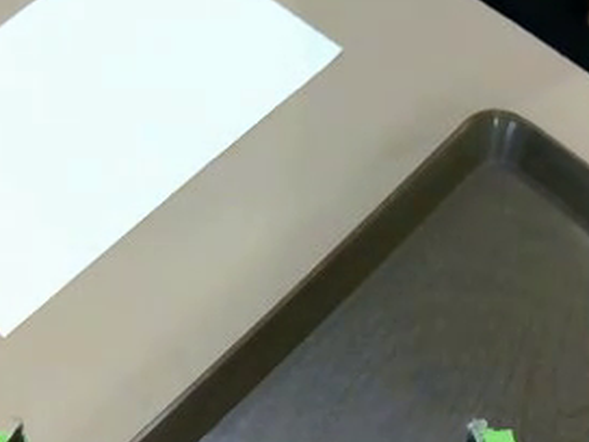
Operator: Verify: the point at (x=230, y=209) has smaller depth from the camera than the point at (x=460, y=388).
a: Yes
b: No
Robot: b
Operator: Quick one: depth of the point at (x=490, y=61)?
a: 92 inches
b: 55 inches
c: 20 inches
d: 33 inches
Robot: c
Operator: Let me know the depth of the point at (x=185, y=425).
a: 9 inches
b: 16 inches
Robot: b
Operator: what depth is the point at (x=360, y=209) at
a: 3 inches
b: 19 inches
c: 6 inches
d: 10 inches
Robot: b
Operator: Determine whether the point at (x=362, y=94) or the point at (x=109, y=404) is closer to the camera.
a: the point at (x=362, y=94)
b: the point at (x=109, y=404)
Robot: b
Operator: I want to know how far the point at (x=362, y=94) is from the point at (x=109, y=404).
a: 17 inches
b: 10 inches
Robot: b
